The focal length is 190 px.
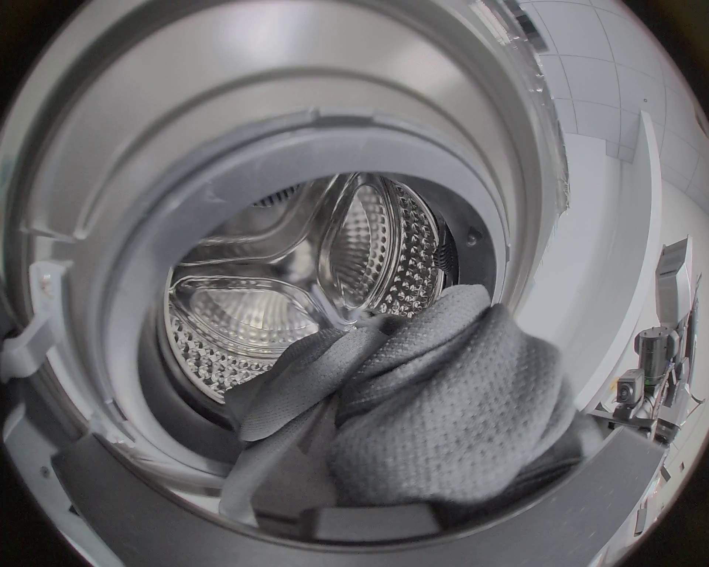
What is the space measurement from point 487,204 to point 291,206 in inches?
12.06

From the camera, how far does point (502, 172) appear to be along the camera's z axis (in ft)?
0.351

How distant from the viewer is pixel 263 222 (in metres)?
0.307

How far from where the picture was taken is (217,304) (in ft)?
1.065

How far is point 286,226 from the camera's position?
0.325m

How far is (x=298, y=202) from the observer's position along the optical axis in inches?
12.72

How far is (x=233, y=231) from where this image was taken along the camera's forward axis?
0.960ft

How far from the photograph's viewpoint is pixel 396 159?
67mm

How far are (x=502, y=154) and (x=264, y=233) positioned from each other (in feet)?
1.116

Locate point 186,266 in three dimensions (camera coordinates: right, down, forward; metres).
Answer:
(-0.295, -0.029, 0.272)

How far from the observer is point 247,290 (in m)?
0.343

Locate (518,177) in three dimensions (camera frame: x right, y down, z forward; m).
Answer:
(0.136, -0.088, 0.115)

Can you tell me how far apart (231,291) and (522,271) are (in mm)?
468

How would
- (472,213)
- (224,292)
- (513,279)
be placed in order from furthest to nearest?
1. (224,292)
2. (513,279)
3. (472,213)

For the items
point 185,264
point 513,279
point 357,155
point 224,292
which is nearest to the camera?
point 357,155

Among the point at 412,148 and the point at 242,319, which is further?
the point at 242,319

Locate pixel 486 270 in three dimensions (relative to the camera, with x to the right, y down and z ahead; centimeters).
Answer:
(11.4, -1.1, 14.4)

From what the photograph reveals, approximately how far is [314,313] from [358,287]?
4.74 inches

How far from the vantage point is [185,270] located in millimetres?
274

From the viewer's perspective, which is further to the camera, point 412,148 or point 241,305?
point 241,305

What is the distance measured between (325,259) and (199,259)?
24.0 centimetres

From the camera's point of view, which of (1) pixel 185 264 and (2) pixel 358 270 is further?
(2) pixel 358 270
